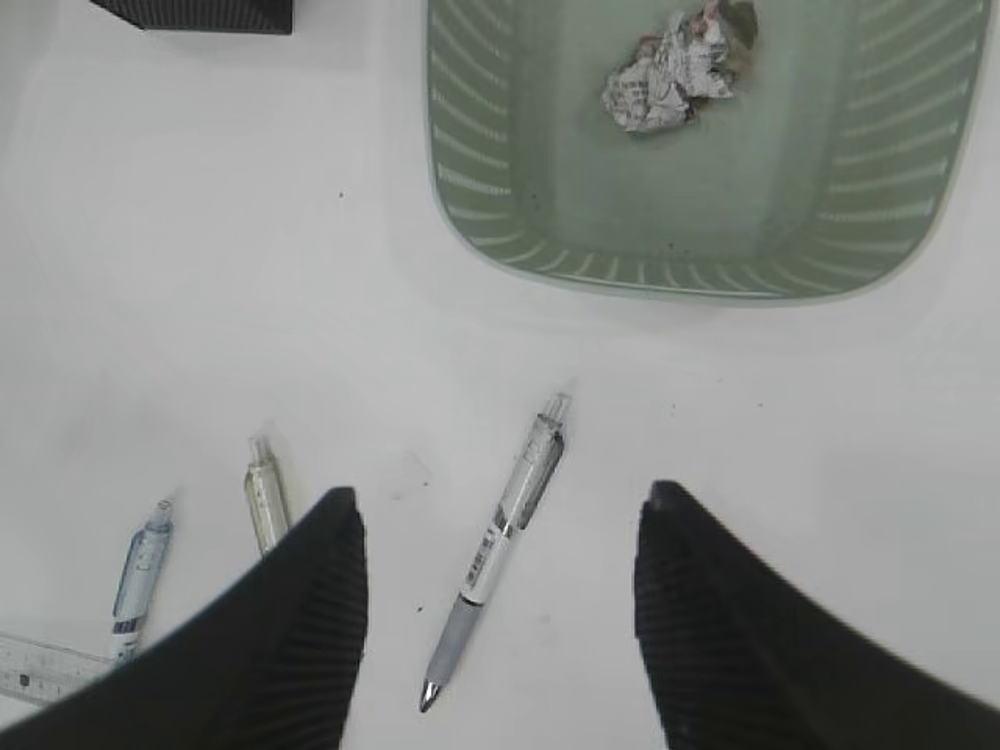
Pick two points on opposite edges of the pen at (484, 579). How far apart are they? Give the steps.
Physical span ≈ 15.3 cm
Endpoints: (426, 712), (567, 395)
Span in pixels = sqrt((567 - 426)^2 + (712 - 395)^2) = 347 px
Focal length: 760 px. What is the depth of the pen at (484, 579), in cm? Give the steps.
Depth = focal length * physical span / span in pixels = 760 * 15.3 / 347 = 33.5 cm
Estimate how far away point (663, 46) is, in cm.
28.6
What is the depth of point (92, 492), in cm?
35.8
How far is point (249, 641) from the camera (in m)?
0.076
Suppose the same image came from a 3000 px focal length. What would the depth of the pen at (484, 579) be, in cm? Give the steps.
Depth = focal length * physical span / span in pixels = 3000 * 15.3 / 347 = 132.3 cm
